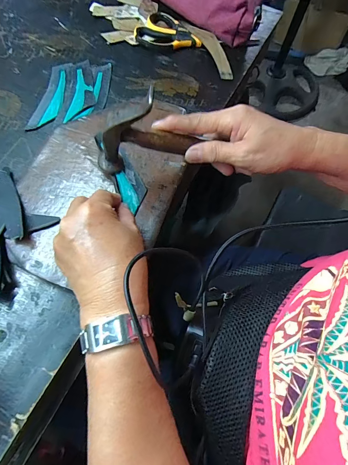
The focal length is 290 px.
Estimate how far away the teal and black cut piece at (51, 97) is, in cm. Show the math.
Edges: (68, 64), (38, 128)
True size ≈ 10.2 cm
Apparent size = sqrt((68 - 38)^2 + (128 - 64)^2) = 71 px
Depth = focal length * true size / apparent size = 290 * 10.2 / 71 = 41.7 cm
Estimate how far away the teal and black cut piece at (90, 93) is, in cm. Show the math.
Edges: (111, 64), (63, 123)
True size ≈ 11.1 cm
Apparent size = sqrt((111 - 63)^2 + (123 - 64)^2) = 76 px
Depth = focal length * true size / apparent size = 290 * 11.1 / 76 = 42.4 cm
